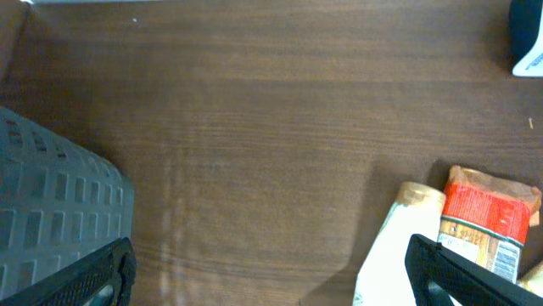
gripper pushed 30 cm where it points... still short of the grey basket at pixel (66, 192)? no
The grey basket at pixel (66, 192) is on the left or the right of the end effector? left
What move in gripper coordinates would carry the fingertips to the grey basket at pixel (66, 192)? left 18.7 cm, down 6.9 cm, forward 13.7 cm
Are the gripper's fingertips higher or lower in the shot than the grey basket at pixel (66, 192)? lower
